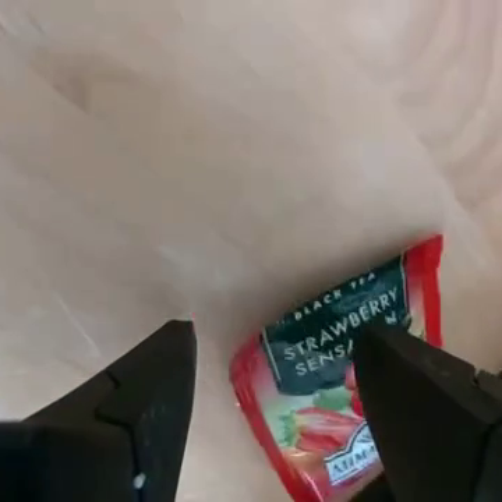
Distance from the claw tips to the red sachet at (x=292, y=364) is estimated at 2.0 centimetres.
